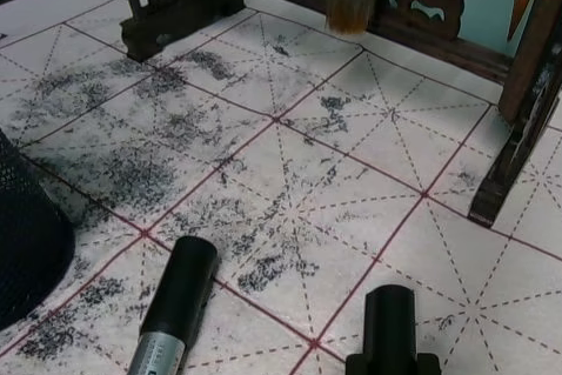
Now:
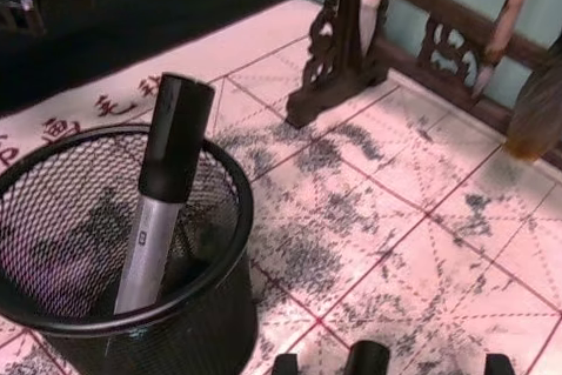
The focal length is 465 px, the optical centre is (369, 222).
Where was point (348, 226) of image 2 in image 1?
[188, 141]
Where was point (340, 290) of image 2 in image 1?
[170, 201]
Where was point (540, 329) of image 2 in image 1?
[396, 211]
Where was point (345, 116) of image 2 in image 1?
[195, 45]
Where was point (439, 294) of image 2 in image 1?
[283, 191]
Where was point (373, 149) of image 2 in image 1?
[223, 70]
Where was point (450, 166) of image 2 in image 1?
[306, 74]
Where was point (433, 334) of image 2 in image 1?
[275, 230]
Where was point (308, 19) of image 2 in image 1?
out of view
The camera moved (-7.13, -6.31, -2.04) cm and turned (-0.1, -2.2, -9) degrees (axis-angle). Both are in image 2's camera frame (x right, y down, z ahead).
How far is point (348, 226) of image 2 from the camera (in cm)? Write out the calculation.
In image 1: (188, 141)
Lens distortion: small
Corrected for the turn = (188, 141) rotated by (0.1, 2.2, 9) degrees = (223, 116)
Disparity in x = 223 - 348 = -125 px
Pixels from centre = 223 - 369 = -146 px
Depth = (focal length · move right - pixels from centre · move ahead) / disparity = (465 · (-7.13) - (-146) · (-2.04)) / (-125) = (-3315.45 - 297.84) / (-125) = -3613.29 / (-125) = 28.9 cm
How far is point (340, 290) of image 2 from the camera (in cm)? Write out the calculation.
In image 1: (170, 201)
Lens distortion: small
Corrected for the turn = (170, 201) rotated by (0.1, 2.2, 9) degrees = (196, 171)
Disparity in x = 196 - 340 = -144 px
Pixels from centre = 196 - 369 = -173 px
Depth = (focal length · move right - pixels from centre · move ahead) / disparity = (465 · (-7.13) - (-173) · (-2.04)) / (-144) = (-3315.45 - 352.92) / (-144) = -3668.37 / (-144) = 25.5 cm
